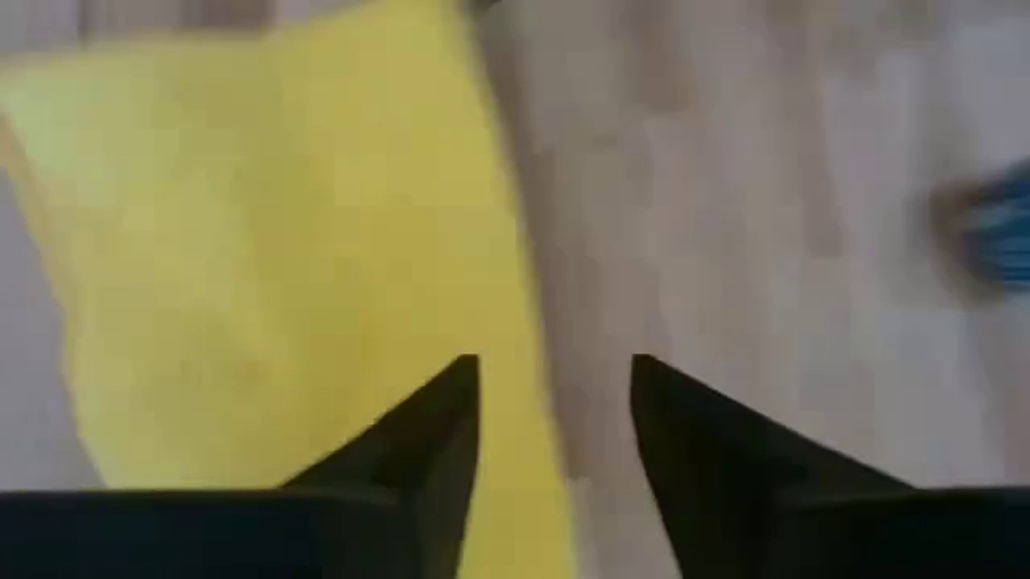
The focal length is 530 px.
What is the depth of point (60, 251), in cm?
16.4
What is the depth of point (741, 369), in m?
0.217
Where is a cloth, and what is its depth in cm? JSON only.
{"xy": [258, 242], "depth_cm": 17.5}
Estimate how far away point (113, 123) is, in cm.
17.4
